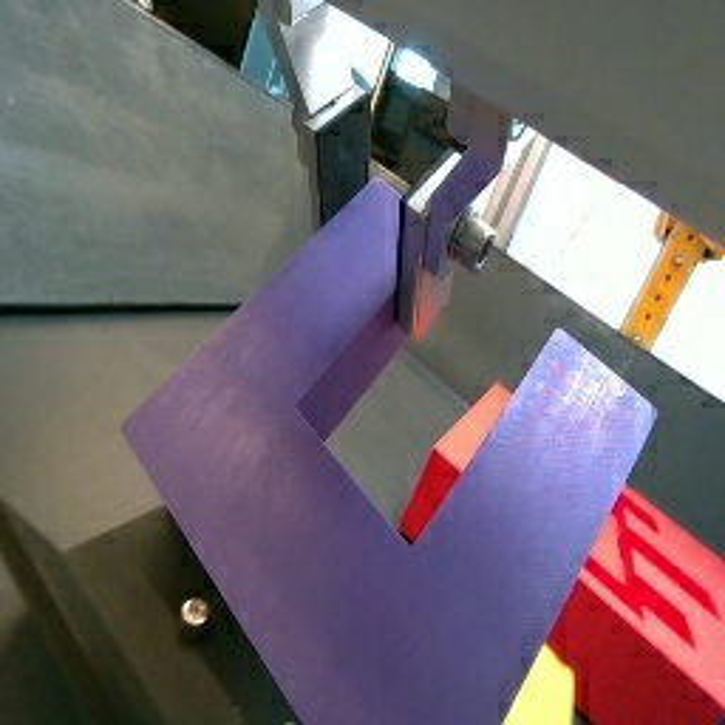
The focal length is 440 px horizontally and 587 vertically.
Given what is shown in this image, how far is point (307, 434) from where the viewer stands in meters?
0.158

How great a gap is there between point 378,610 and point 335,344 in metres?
0.075

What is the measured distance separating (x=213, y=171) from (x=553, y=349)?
363 mm

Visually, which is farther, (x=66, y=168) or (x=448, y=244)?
(x=66, y=168)

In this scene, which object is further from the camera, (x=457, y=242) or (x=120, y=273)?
(x=120, y=273)

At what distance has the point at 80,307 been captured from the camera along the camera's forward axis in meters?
0.297

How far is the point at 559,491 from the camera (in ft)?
0.484

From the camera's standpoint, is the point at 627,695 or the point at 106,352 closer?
the point at 627,695

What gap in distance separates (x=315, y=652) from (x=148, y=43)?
0.417m

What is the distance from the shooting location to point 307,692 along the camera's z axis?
12.5 centimetres

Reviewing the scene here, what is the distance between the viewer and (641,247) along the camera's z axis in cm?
57.0

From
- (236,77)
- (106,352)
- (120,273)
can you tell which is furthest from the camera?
(236,77)

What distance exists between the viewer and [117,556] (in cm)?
17.8

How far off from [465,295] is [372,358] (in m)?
0.408

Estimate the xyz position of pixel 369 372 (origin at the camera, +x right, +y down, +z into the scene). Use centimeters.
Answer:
(0.7, 0.4, 20.1)

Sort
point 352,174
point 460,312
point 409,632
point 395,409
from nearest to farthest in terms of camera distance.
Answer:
point 409,632
point 352,174
point 395,409
point 460,312

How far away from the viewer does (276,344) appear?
175 millimetres

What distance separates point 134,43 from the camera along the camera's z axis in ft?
1.237

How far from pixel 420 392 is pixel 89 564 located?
1.289ft

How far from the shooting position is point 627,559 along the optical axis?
0.314 meters

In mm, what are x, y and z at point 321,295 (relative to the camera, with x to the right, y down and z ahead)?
(-14, -21, 185)

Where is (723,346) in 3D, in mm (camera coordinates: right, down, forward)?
(446, -14, 529)

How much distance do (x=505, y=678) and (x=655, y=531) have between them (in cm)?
33.6
